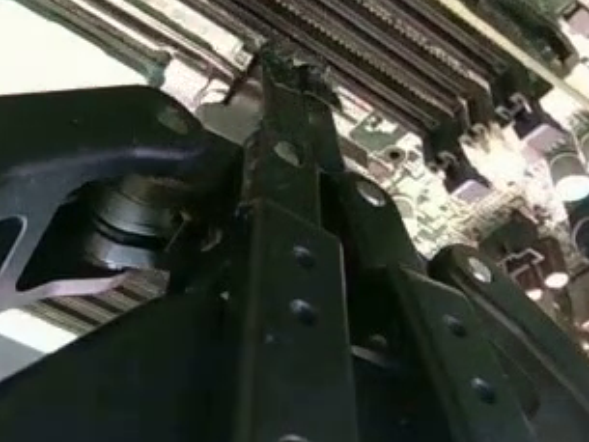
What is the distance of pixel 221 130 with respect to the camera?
0.408ft

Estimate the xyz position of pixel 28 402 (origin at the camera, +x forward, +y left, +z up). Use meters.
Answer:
(0.065, 0.023, -0.015)

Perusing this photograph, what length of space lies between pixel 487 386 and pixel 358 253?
1.15 inches

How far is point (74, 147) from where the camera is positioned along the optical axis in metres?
0.09

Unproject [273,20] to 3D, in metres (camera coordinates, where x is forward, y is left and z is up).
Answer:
(0.156, 0.004, 0.042)

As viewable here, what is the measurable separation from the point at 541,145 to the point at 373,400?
9.0 cm

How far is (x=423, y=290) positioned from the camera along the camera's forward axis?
0.10 m

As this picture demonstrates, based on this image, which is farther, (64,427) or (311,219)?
(311,219)

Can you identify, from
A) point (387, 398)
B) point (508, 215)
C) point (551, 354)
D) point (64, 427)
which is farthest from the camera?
point (508, 215)

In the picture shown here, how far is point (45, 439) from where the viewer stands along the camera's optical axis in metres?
0.06

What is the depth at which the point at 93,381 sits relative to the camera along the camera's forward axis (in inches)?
2.77

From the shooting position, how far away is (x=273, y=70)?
0.476ft

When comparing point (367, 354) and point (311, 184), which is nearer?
point (367, 354)

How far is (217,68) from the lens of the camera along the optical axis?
0.542 ft

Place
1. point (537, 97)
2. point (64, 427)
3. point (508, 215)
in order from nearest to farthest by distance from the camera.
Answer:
point (64, 427) → point (537, 97) → point (508, 215)

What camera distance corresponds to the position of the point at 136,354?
0.248ft

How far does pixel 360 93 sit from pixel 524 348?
77 mm

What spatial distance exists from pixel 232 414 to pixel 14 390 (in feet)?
0.06

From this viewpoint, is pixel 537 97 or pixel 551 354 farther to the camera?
pixel 537 97

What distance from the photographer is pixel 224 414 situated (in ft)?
0.23

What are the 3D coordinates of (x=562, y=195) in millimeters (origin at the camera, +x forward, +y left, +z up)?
(185, -62, 6)

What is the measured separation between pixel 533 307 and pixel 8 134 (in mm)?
79
